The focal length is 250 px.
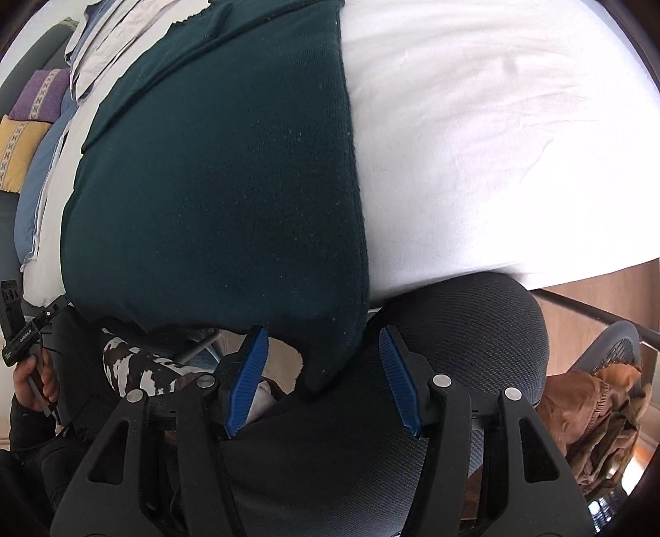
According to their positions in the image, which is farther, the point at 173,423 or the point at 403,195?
the point at 403,195

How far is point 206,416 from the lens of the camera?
61 millimetres

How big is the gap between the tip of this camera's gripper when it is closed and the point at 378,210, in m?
0.072

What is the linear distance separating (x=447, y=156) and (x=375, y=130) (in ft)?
0.134

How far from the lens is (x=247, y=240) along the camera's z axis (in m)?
0.149

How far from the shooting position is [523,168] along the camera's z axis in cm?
10.4

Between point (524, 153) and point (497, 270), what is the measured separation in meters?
0.077

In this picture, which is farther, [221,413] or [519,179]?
[519,179]

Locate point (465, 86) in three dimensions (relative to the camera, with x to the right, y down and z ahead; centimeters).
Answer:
(8.3, -10.5, 10.5)

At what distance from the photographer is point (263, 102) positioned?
0.126 m

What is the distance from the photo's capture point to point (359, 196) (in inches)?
5.17

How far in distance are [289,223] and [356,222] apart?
3.6cm

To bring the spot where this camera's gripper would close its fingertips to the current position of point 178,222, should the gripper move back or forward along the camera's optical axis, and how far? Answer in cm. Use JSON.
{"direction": "forward", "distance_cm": 3.0}

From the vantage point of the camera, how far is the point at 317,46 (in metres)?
0.111

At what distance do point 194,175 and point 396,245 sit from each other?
0.440 ft

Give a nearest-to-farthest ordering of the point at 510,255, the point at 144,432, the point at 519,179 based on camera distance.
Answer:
the point at 144,432
the point at 519,179
the point at 510,255

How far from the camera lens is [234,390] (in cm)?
7.5

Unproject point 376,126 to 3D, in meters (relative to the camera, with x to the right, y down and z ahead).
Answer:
(0.029, -0.076, 0.122)

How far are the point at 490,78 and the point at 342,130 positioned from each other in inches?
4.15

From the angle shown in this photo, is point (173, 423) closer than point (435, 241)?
Yes

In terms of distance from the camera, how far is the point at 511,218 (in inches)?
4.62

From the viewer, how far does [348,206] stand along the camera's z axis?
0.429ft

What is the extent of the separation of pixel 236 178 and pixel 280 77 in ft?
0.222

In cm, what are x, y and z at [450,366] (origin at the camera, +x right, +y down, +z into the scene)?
(6.3, 5.0, 11.0)

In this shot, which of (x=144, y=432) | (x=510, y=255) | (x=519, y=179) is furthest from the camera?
(x=510, y=255)

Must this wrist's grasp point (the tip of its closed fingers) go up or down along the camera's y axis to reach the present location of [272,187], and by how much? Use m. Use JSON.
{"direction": "up", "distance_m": 0.081}

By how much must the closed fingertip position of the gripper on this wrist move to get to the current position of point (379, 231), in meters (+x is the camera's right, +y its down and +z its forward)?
(0.029, -0.056, 0.006)
